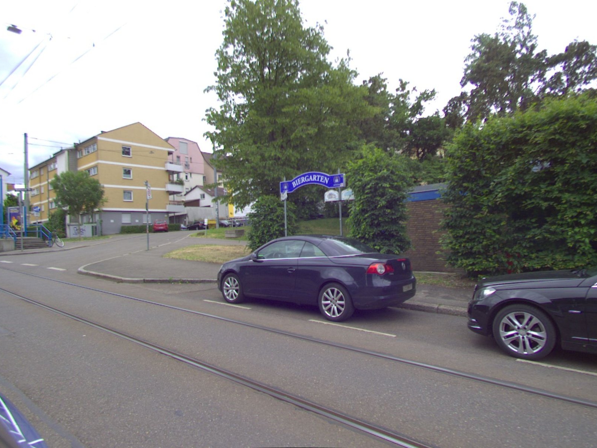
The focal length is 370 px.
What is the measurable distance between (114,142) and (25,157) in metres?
10.6

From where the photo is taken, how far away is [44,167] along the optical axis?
57.2 m

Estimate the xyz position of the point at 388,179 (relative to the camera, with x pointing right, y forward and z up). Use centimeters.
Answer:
(244, 998, 118)

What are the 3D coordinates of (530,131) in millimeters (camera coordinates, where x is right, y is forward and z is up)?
(4746, 7566, 1844)

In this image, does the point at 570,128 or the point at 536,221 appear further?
the point at 536,221

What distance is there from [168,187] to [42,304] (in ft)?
147

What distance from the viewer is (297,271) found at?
665cm

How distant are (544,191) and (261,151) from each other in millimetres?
9090

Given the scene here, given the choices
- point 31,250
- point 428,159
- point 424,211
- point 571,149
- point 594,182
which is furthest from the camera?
point 428,159

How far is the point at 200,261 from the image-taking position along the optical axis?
1550 cm

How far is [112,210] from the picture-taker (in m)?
45.3

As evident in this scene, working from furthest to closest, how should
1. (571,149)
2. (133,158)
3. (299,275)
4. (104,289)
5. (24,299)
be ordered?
1. (133,158)
2. (104,289)
3. (24,299)
4. (571,149)
5. (299,275)

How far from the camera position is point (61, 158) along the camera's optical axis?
4812 cm

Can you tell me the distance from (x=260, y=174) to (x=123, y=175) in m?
42.0

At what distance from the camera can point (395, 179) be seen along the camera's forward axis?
9731 mm

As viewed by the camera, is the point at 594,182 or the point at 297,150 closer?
the point at 594,182

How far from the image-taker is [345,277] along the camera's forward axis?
19.6 ft

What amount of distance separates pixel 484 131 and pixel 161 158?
48.4 meters

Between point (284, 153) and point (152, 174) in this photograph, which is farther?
point (152, 174)

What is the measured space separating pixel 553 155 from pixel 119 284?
11173 millimetres

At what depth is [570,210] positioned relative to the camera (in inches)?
287

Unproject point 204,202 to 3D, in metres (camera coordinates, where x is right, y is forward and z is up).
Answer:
(-16.84, 66.75, 3.74)

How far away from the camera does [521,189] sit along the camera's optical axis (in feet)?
25.1
